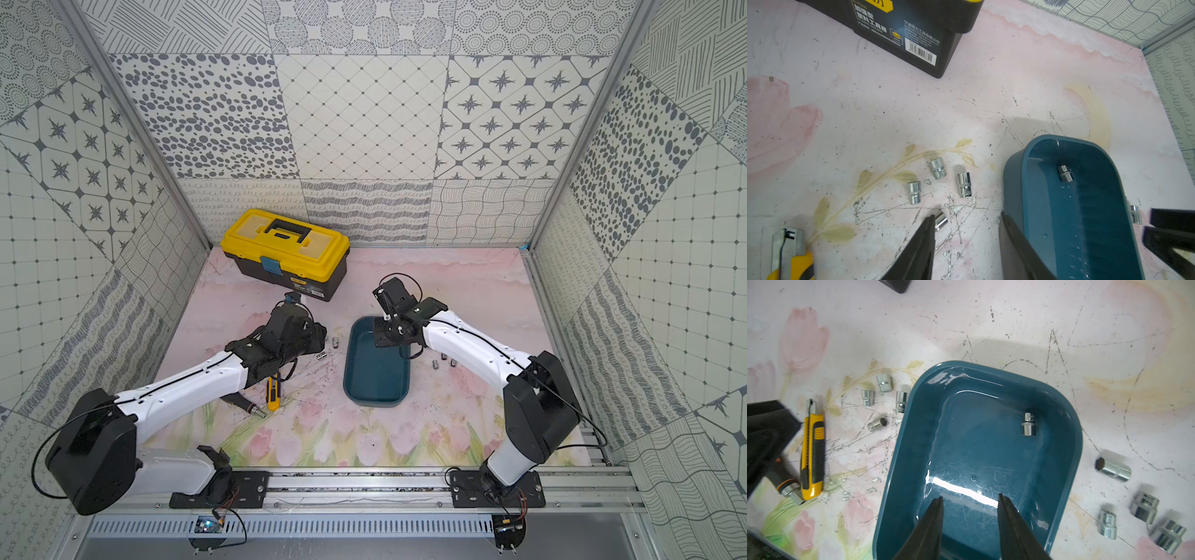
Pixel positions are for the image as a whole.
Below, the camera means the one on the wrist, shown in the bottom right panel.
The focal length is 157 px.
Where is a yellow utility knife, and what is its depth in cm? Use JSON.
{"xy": [813, 449], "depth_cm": 25.9}
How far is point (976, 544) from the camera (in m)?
0.212
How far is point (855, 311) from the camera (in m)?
0.259
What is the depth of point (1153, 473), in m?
0.172
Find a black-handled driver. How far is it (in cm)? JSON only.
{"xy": [788, 486], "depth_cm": 27.2}
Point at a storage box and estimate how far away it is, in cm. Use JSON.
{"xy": [977, 449], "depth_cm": 21.1}
